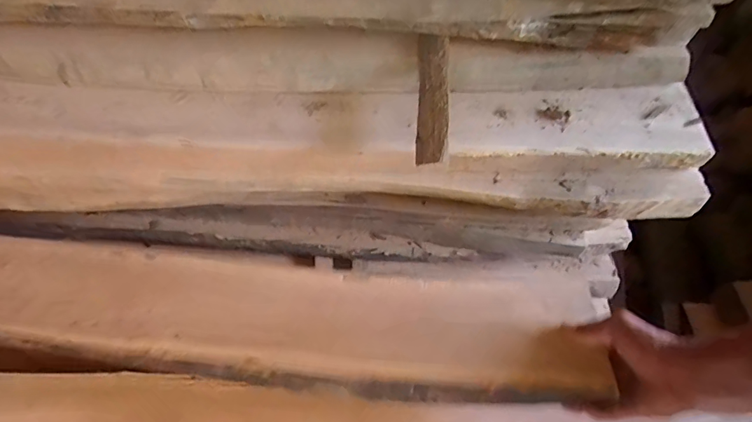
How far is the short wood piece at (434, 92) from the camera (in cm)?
61.2
